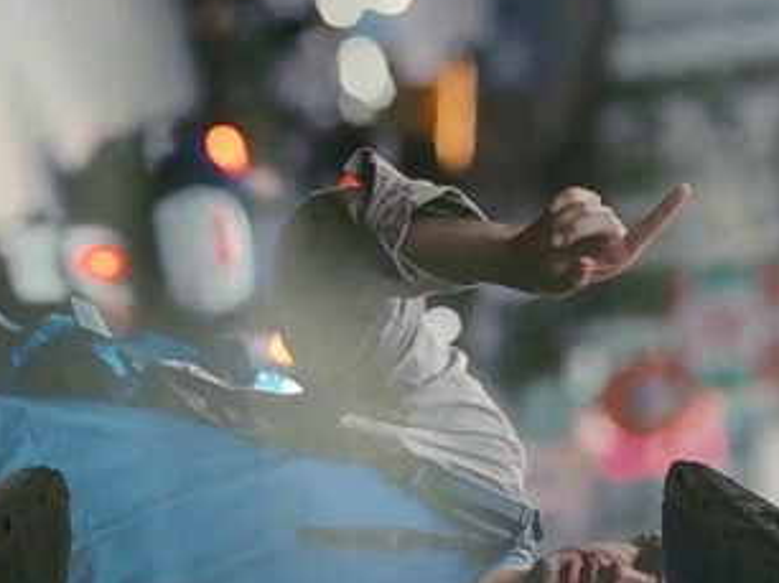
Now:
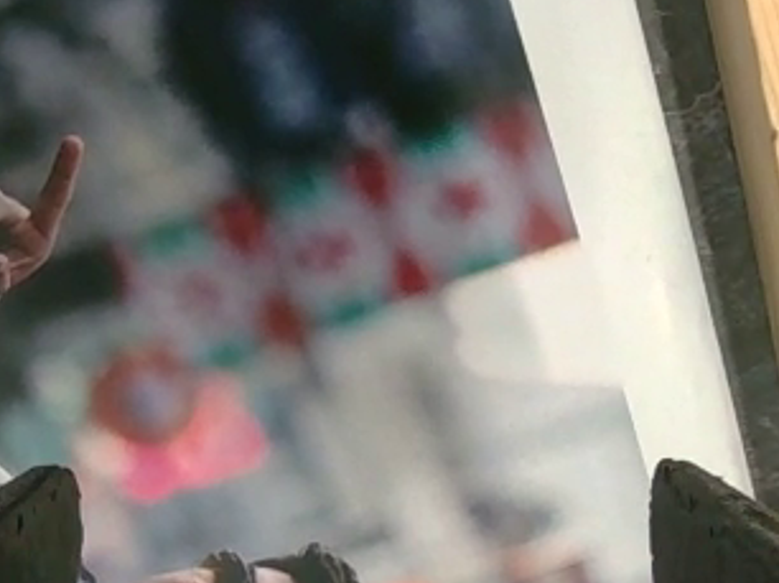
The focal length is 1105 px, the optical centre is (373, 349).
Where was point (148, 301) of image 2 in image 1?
[683, 322]
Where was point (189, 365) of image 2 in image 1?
[692, 378]
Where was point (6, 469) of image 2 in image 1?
[514, 428]
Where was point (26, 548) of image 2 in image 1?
on the gripper
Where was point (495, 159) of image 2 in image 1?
out of view
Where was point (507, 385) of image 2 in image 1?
out of view
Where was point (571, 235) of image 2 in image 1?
out of view
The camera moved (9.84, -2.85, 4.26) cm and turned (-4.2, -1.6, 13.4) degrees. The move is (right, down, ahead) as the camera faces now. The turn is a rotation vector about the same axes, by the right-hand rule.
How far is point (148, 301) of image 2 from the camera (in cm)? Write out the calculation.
In image 1: (683, 322)
Lens distortion: small
Corrected for the turn = (683, 322) rotated by (4.2, 1.6, -13.4) degrees = (694, 165)
Shift in x = 694 − 148 = 546 px
Pixels from centre = 694 − 373 = 321 px
Depth = (focal length × move right − pixels from centre × move ahead) ÷ shift = (1105 × 9.84 − 321 × 4.26) ÷ 546 = (10873.2 − 1367.46) ÷ 546 = 9505.74 ÷ 546 = 17.4 cm
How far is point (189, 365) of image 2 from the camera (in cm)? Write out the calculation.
In image 1: (692, 378)
Lens distortion: small
Corrected for the turn = (692, 378) rotated by (4.2, 1.6, -13.4) degrees = (715, 218)
Shift in x = 715 − 189 = 526 px
Pixels from centre = 715 − 373 = 342 px
Depth = (focal length × move right − pixels from centre × move ahead) ÷ shift = (1105 × 9.84 − 342 × 4.26) ÷ 526 = (10873.2 − 1456.92) ÷ 526 = 9416.28 ÷ 526 = 17.9 cm
